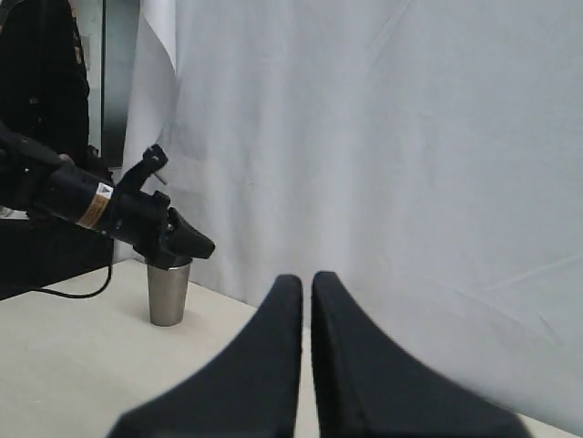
1. Between the point at (290, 384) and the point at (546, 392), how much farther out is the latter? Answer in mm.
The point at (546, 392) sits 650 millimetres further back.
2. Estimate the camera's range to the point at (578, 349). Answer in mm.
Roughly 687 millimetres.
3. how far between the point at (554, 150) and the point at (578, 349)
Answer in mm.
304 millimetres or so.
4. When you look at this picture and think about how far things are from the camera, which would you say is nearer, the point at (219, 359) or the point at (501, 71)?
The nearer one is the point at (219, 359).
5. Can you measure the point at (526, 62) to the point at (501, 71)? Answer in mm.
Approximately 35 millimetres.
